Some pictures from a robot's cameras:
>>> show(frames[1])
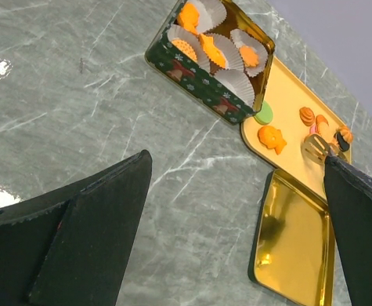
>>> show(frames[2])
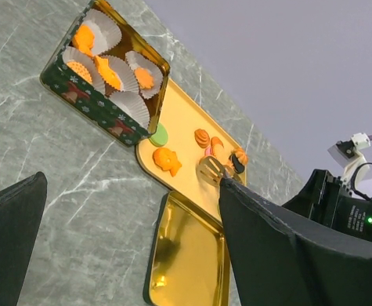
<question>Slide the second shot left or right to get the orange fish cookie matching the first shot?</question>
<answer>right</answer>
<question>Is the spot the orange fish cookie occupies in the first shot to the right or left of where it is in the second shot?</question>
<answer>right</answer>
